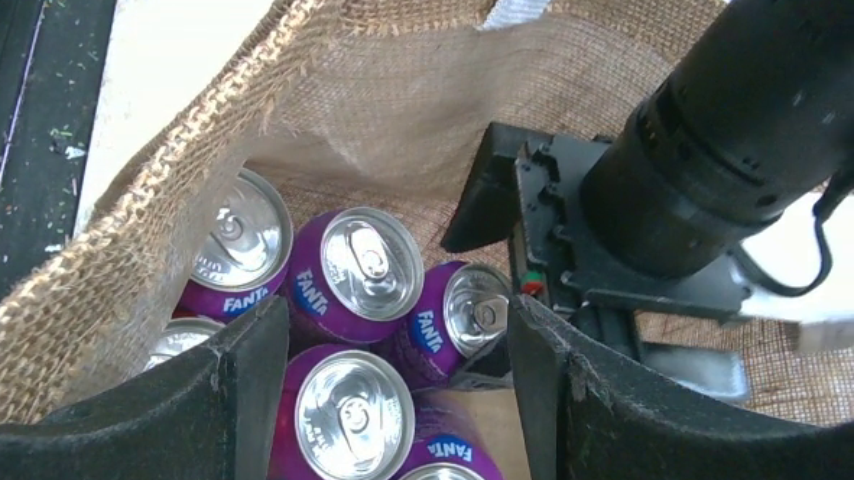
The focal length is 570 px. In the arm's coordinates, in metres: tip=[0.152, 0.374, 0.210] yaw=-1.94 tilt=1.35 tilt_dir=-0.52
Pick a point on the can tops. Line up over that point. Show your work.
Can tops: at (350, 420)
Going straight down, the gripper lands at: (200, 401)
Error right in the image ≈ 0.033 m
Error up in the image ≈ -0.018 m
Image right, in the arm's axes = (cos(yaw), sin(yaw)) = (cos(-1.94), sin(-1.94)) = (-0.361, -0.933)
Image up, in the arm's axes = (-sin(yaw), cos(yaw)) = (0.933, -0.361)
Move = error right × image right + error up × image up = 0.033 × (-0.361, -0.933) + (-0.018) × (0.933, -0.361) = (-0.029, -0.024) m
Target = tip + move = (0.152, 0.374) + (-0.029, -0.024) = (0.123, 0.350) m
Distance to move = √((-0.029)² + (-0.024)²) = 0.038 m
Lined up already (within 0.02 m)? 0.038 ≥ 0.02, so no
